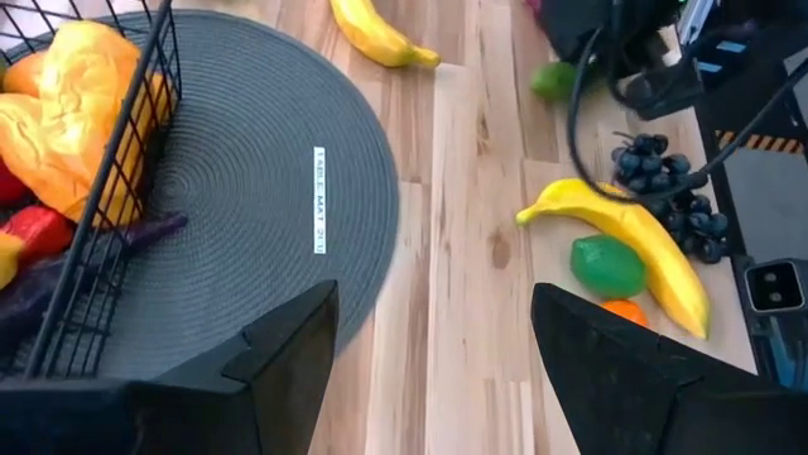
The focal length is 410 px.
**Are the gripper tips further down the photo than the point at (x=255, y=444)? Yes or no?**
No

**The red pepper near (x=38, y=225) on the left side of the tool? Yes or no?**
Yes

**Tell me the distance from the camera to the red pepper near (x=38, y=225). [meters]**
0.273 meters

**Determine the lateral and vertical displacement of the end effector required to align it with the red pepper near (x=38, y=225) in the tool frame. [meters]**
0.259 meters left, 0.034 meters down

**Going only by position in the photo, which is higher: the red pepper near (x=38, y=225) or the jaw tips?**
The red pepper near (x=38, y=225)

